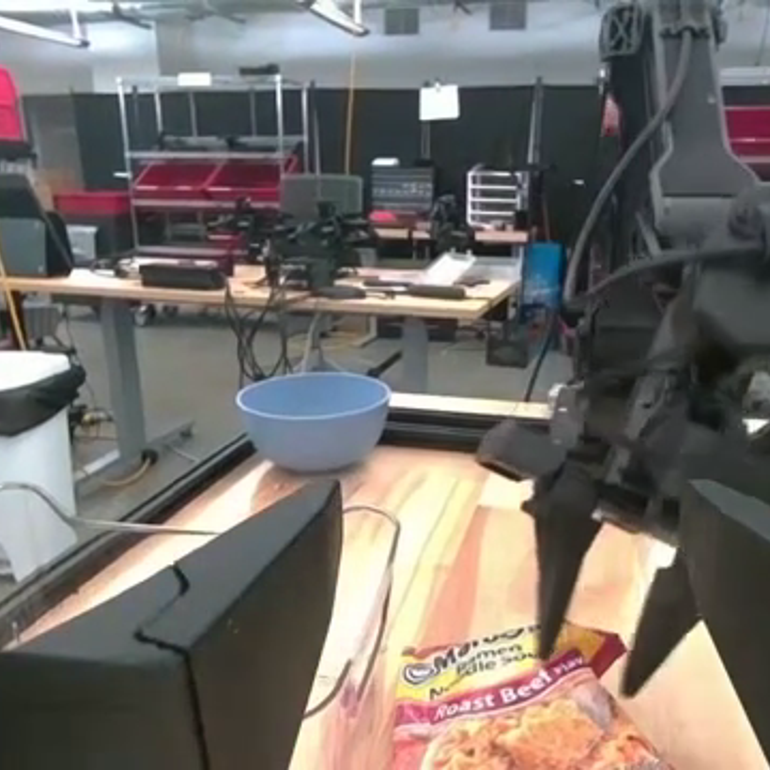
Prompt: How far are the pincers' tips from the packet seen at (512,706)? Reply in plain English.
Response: The packet seen at (512,706) lies roughly 24.2 centimeters from the fingertips.

